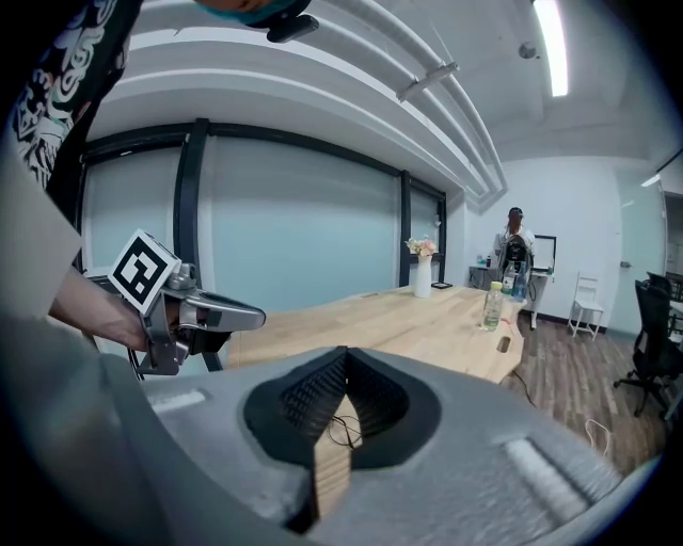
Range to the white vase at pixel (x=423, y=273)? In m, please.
0.885 m
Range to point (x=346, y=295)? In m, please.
1.416 m
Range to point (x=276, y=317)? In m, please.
0.643 m
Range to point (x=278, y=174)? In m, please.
1.003 m
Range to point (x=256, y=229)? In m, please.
0.979 m
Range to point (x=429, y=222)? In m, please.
2.123 m
